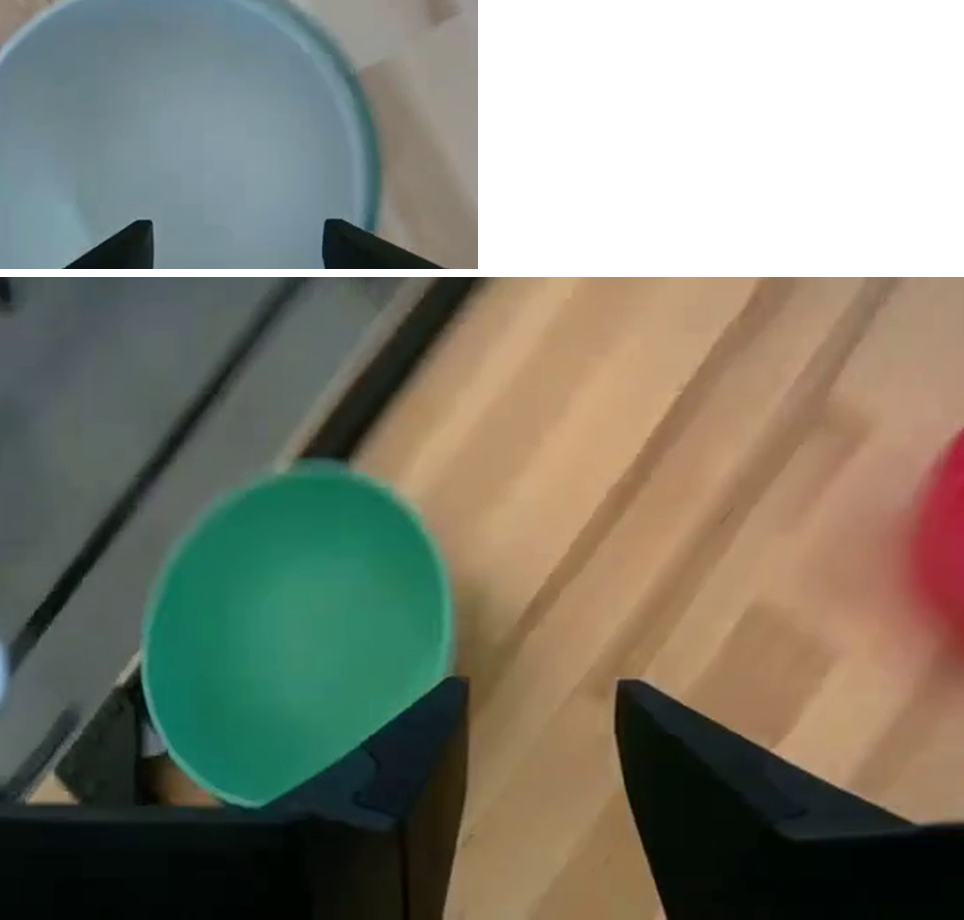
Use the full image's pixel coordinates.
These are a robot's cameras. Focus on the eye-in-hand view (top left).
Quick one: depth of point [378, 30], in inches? 10.3 in
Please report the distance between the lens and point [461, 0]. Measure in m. 0.268 m
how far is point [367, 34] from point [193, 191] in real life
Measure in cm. 13.6 cm
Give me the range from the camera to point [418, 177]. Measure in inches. 10.1 in
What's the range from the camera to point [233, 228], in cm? 22.3 cm
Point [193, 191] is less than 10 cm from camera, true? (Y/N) N
